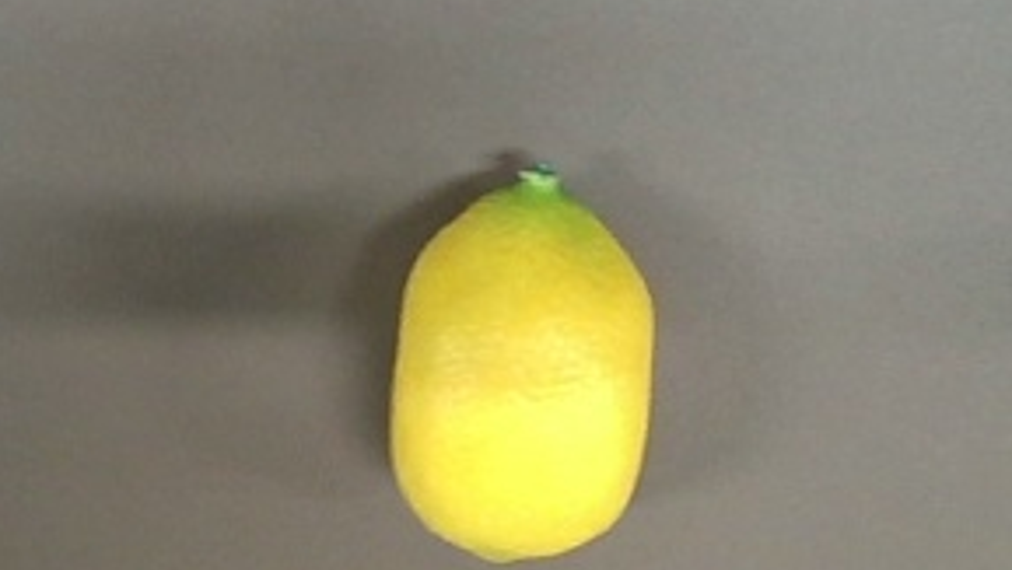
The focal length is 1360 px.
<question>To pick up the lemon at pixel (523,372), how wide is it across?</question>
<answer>About 2.2 inches.</answer>
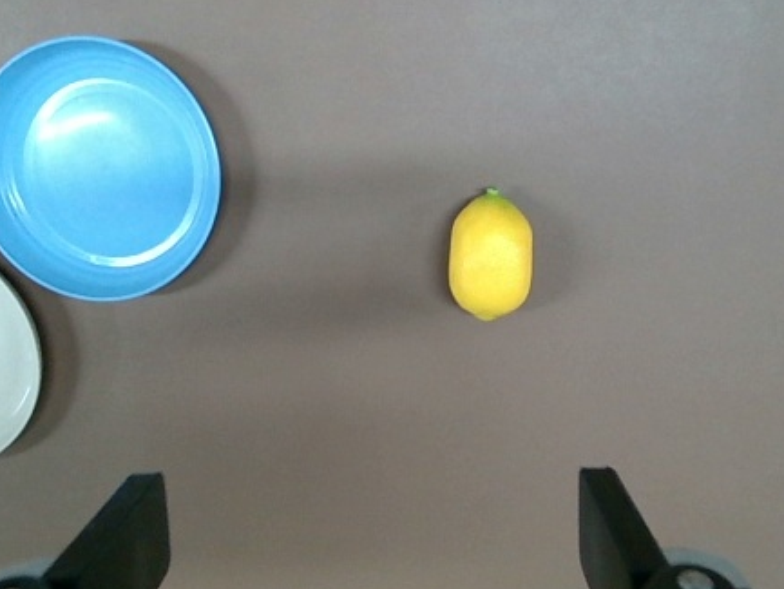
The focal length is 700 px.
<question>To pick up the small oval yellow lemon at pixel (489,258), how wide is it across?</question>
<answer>About 2.3 inches.</answer>
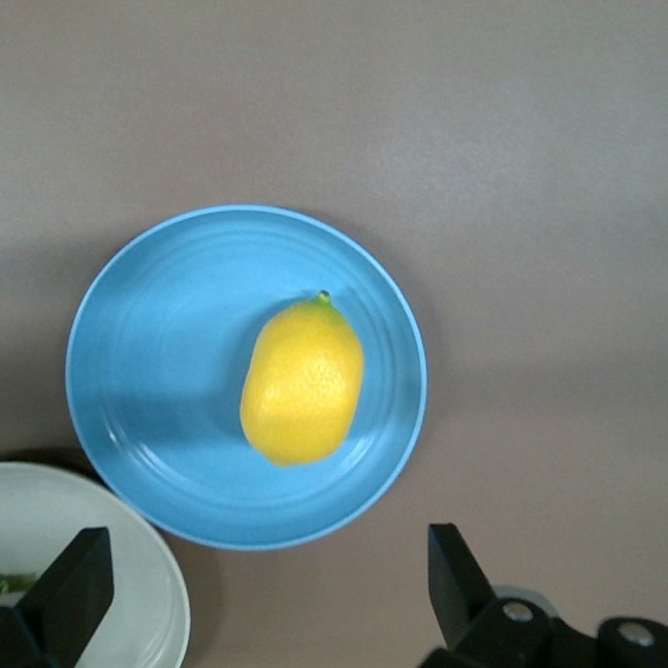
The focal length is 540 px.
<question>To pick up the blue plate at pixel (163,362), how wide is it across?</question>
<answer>About 7.8 inches.</answer>
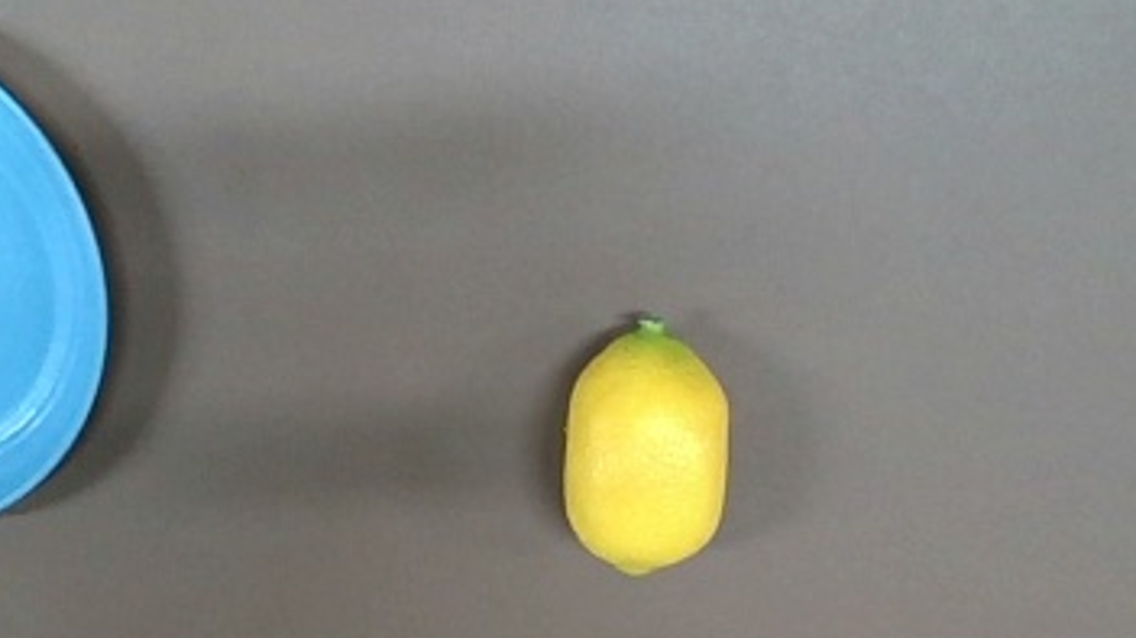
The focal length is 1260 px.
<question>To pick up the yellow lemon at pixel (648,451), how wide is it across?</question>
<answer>About 2.3 inches.</answer>
